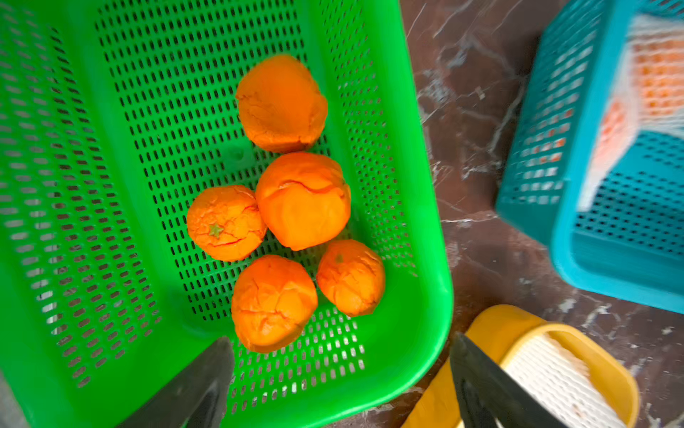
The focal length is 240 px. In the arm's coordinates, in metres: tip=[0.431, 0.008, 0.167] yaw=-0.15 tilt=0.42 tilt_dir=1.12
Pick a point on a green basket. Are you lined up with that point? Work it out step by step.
Green basket: at (122, 132)
Where the gripper would land: (324, 268)
Error right in the image ≈ -0.174 m
Error up in the image ≈ 0.108 m
Image right, in the arm's axes = (cos(yaw), sin(yaw)) = (cos(-0.15), sin(-0.15)) = (0.989, -0.149)
Image up, in the arm's axes = (-sin(yaw), cos(yaw)) = (0.149, 0.989)
Move = error right × image right + error up × image up = -0.174 × (0.989, -0.149) + 0.108 × (0.149, 0.989) = (-0.156, 0.133) m
Goal = tip + move = (0.431, 0.008) + (-0.156, 0.133) = (0.275, 0.141) m
Length of the move = √((-0.156)² + 0.133²) = 0.205 m
Lined up (within 0.02 m)? 0.205 ≥ 0.02, so no
